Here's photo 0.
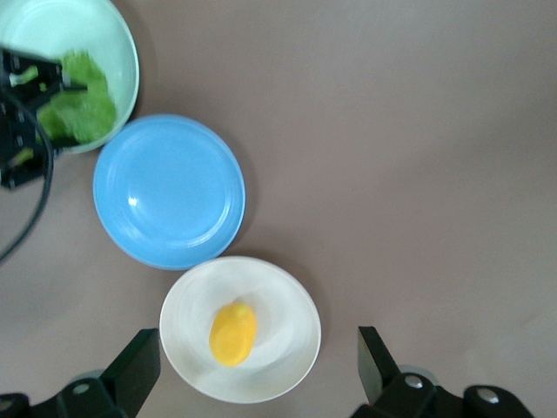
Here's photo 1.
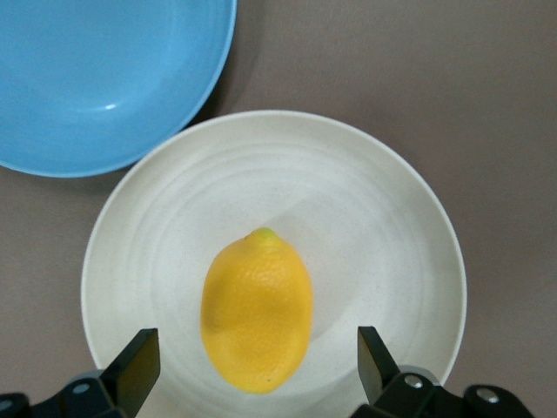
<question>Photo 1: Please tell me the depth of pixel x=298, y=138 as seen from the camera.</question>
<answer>19.0 cm.</answer>
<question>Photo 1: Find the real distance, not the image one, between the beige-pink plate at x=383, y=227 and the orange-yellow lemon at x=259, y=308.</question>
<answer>9.1 cm.</answer>
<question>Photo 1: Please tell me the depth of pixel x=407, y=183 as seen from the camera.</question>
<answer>18.5 cm.</answer>
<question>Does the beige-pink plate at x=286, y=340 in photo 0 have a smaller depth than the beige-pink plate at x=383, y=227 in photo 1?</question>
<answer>No.</answer>
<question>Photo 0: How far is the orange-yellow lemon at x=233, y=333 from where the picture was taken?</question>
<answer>42.6 cm.</answer>
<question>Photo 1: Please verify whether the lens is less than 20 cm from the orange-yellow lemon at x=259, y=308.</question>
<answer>Yes.</answer>
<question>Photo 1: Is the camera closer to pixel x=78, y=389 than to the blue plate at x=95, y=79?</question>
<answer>Yes.</answer>
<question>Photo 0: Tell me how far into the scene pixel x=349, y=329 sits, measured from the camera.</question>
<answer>48.7 cm.</answer>
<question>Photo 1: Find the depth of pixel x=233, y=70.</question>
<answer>20.2 cm.</answer>
